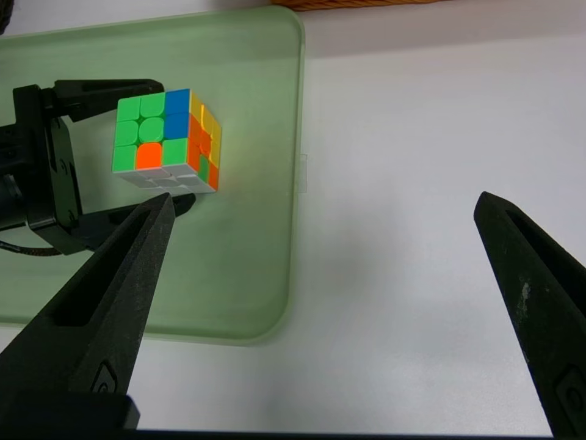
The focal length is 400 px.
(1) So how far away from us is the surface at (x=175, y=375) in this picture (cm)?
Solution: Along the camera's viewing axis, the surface at (x=175, y=375) is 27.9 centimetres out.
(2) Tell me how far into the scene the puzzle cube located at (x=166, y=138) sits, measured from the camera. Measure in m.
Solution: The estimated depth of the puzzle cube located at (x=166, y=138) from the camera is 0.263 metres.
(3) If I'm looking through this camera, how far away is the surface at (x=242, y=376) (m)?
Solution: The distance between the lens and the surface at (x=242, y=376) is 0.270 metres.
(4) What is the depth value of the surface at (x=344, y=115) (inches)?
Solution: The camera sees the surface at (x=344, y=115) at a depth of 12.0 inches.
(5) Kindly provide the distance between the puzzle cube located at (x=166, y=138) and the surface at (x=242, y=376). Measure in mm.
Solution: The direct distance between the puzzle cube located at (x=166, y=138) and the surface at (x=242, y=376) works out to 169 millimetres.
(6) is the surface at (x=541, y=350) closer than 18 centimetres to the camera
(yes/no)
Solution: yes
